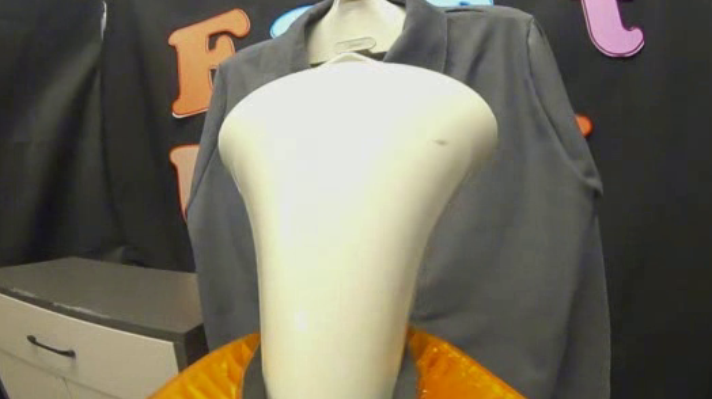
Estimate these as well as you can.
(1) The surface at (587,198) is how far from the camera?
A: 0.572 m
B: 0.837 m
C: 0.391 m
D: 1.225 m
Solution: C
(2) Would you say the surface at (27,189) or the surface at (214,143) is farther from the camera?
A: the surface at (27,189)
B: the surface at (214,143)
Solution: A
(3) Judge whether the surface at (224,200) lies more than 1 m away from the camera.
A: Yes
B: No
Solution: B
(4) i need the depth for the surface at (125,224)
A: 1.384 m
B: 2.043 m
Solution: A
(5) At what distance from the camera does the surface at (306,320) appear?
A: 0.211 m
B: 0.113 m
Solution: B
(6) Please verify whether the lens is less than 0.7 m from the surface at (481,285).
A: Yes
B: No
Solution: A
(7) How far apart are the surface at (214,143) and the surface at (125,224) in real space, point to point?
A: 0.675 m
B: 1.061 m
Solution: B
